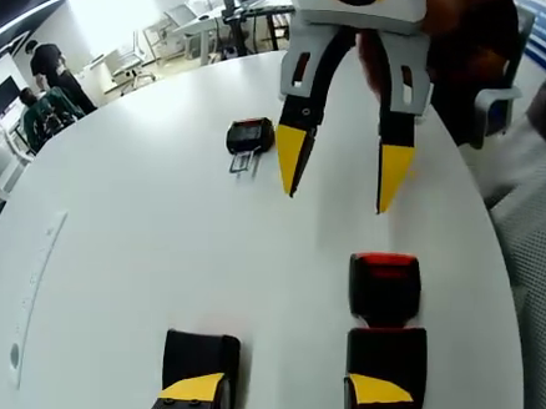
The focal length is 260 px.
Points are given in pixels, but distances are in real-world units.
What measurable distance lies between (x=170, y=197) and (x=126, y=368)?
0.19 metres

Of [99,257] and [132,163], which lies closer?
[99,257]

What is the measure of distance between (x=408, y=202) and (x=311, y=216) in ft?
0.30

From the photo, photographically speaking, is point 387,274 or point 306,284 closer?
point 387,274

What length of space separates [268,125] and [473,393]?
0.33 metres

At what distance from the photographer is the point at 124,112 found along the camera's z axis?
532mm

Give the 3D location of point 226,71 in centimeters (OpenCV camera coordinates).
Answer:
(-9.9, -28.7, 50.9)

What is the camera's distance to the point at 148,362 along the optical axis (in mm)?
174

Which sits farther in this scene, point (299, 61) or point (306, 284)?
point (306, 284)

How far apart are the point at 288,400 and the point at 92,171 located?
0.47 metres

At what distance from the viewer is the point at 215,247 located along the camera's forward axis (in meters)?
0.23

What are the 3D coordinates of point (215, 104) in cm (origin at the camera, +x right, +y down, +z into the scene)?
(-9.6, -16.9, 41.1)

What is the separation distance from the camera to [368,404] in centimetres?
6.6

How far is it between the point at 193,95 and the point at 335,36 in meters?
0.38

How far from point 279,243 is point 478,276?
173mm

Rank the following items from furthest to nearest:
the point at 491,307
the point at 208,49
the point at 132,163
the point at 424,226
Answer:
1. the point at 208,49
2. the point at 132,163
3. the point at 424,226
4. the point at 491,307

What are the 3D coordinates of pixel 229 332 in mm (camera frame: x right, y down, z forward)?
(-33, 95, 179)

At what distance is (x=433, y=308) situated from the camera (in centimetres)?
15.7

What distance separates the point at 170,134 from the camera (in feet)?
1.26

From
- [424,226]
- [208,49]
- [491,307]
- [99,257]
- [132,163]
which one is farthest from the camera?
[208,49]

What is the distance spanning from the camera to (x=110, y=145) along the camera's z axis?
0.43 metres

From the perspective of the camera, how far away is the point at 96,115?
0.62 meters

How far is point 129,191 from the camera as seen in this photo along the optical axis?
31.9 centimetres
